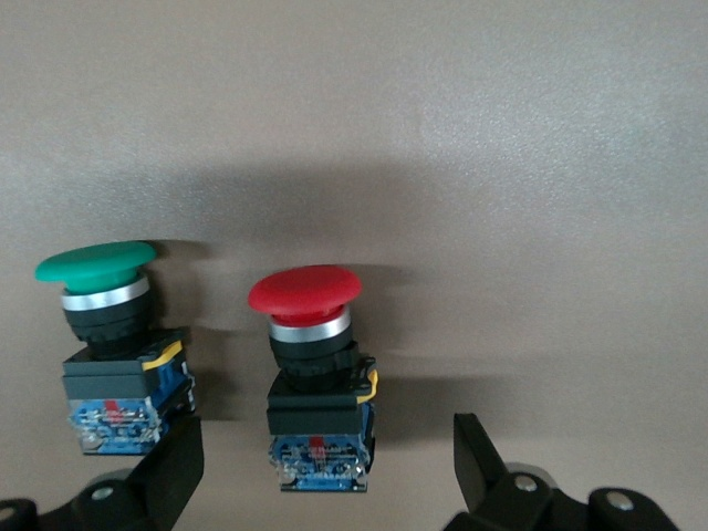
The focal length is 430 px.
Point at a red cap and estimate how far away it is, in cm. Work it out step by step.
Position in the image: (308, 295)
Endpoints: (249, 304), (361, 288)
Size in pixels = √((361 − 249)² + (304 − 288)²) = 113 px
Actual size ≈ 3.9 cm
Distance = focal length × actual size / size in pixels = 430 × 3.9 / 113 = 14.8 cm
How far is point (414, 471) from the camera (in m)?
0.185
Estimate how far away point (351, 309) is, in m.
0.172
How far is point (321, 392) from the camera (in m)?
0.150
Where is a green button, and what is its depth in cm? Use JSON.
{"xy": [106, 266], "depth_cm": 14.9}
